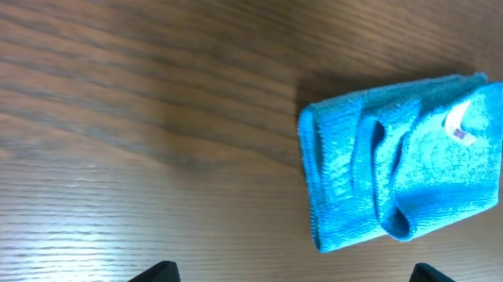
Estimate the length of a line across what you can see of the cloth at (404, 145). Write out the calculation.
Real span ~ 10.1 cm
Edge pixels: (396, 85), (418, 236)
Apparent span = sqrt((418 - 396)**2 + (236 - 85)**2) = 153 px
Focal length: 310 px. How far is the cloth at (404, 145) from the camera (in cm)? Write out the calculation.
Depth = focal length * real span / apparent span = 310 * 10.1 / 153 = 20.5 cm
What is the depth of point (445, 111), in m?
0.20
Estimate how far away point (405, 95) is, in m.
0.20
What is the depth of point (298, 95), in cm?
20.8
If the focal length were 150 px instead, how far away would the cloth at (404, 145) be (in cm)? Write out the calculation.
Depth = focal length * real span / apparent span = 150 * 10.1 / 153 = 9.9 cm
